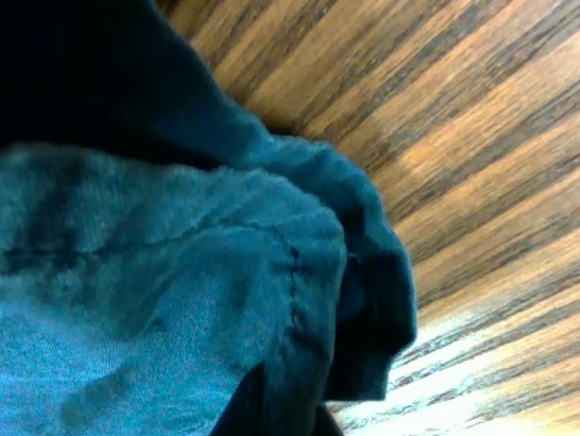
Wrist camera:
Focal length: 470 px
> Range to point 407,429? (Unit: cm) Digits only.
9.6
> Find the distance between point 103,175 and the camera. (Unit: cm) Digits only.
6.3
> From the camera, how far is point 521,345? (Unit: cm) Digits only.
7.8
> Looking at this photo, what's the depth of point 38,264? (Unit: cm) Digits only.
7.2
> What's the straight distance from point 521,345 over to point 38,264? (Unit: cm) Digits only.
7.9
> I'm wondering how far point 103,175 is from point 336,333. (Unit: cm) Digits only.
4.4
